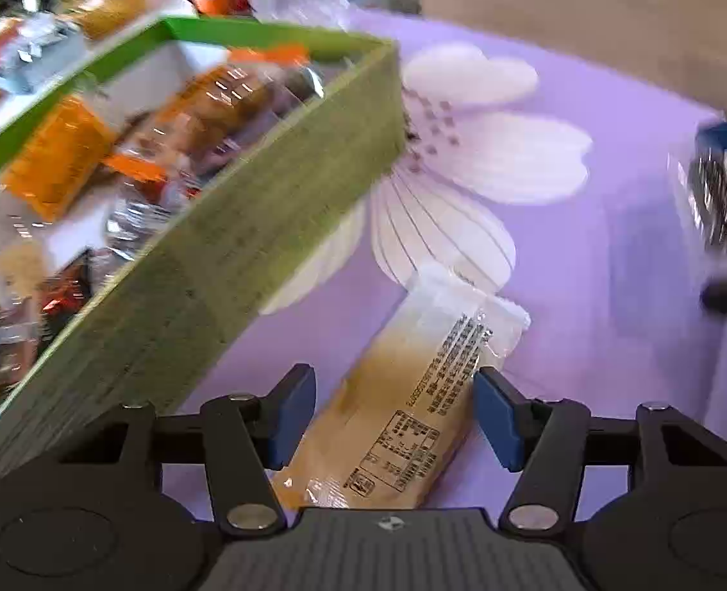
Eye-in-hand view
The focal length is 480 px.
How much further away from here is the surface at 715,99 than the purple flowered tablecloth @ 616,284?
0.98 m.
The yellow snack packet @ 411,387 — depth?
0.17 m.
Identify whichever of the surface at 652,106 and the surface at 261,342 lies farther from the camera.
The surface at 652,106.
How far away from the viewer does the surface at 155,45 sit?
0.29 m.
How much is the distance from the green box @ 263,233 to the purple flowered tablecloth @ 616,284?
0.15 m.
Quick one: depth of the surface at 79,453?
0.08 m.
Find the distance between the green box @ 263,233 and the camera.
0.18 m.
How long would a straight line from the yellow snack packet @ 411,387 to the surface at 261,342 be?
0.07 m.
